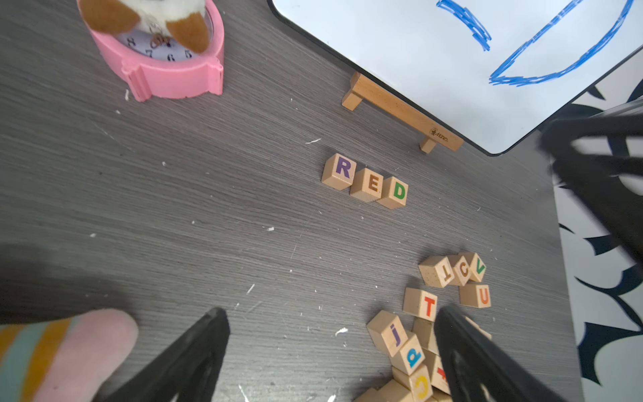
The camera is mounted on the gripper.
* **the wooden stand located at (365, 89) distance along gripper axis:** 24 cm
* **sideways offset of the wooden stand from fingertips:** right: 5 cm
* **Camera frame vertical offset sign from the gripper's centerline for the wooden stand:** up
